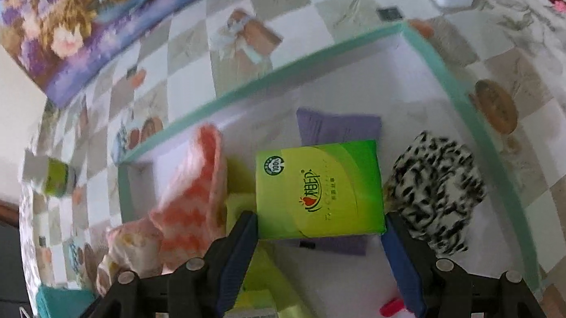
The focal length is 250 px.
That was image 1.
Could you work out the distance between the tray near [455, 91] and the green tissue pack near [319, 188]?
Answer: ~121 mm
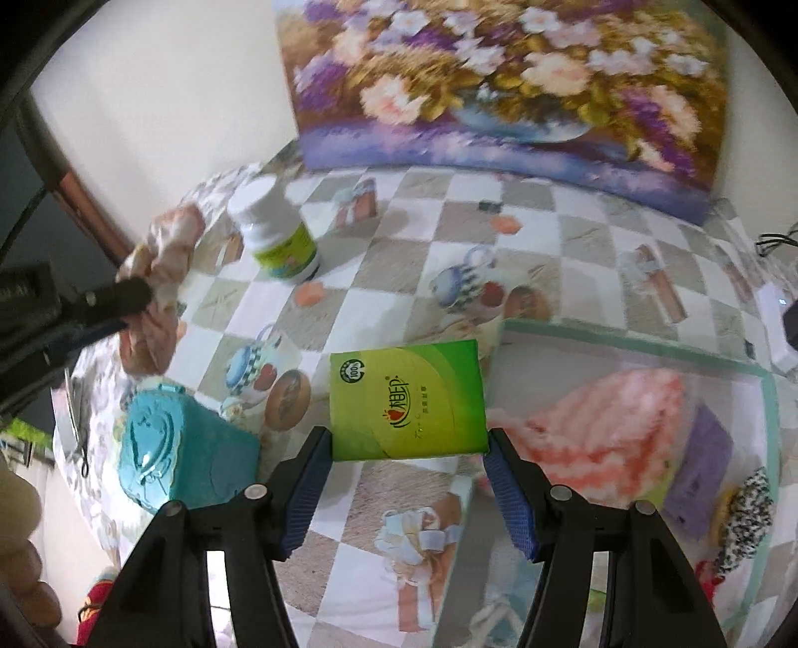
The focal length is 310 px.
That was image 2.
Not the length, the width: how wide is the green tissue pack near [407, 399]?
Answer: ~62 mm
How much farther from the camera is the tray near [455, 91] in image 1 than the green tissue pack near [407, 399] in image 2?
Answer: 40 mm
